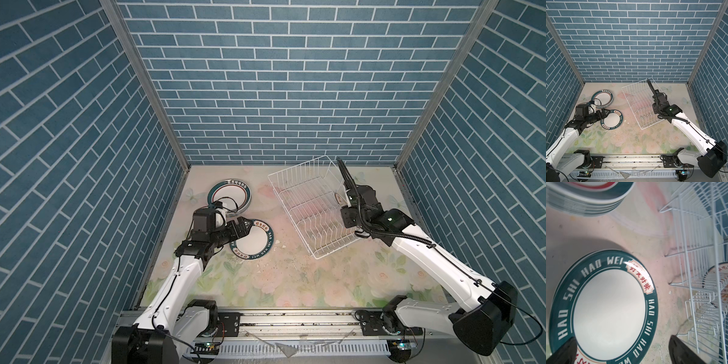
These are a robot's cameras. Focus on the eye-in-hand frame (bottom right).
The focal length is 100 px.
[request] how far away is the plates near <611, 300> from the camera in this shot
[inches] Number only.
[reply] 7
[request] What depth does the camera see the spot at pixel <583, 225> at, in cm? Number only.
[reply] 16
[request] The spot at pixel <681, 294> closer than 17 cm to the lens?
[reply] no
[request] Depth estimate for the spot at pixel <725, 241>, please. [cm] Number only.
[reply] 78
